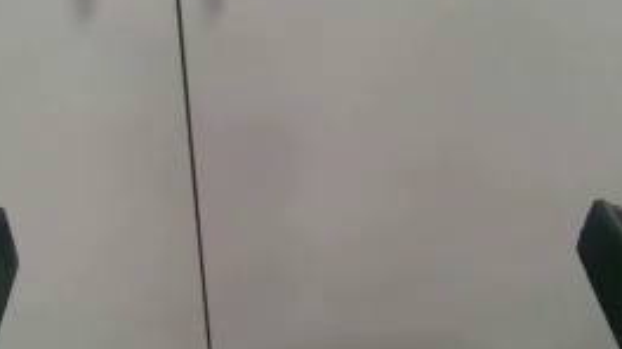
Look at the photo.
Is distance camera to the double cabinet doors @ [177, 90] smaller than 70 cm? yes
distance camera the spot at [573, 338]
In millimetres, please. The spot at [573, 338] sits about 724 mm away.
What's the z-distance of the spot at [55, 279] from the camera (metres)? 0.630 m, roughly.
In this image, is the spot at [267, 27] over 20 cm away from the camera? yes
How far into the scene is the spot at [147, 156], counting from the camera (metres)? 0.564 m from the camera.
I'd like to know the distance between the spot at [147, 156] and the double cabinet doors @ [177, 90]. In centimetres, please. About 6.0 cm, straight-line.
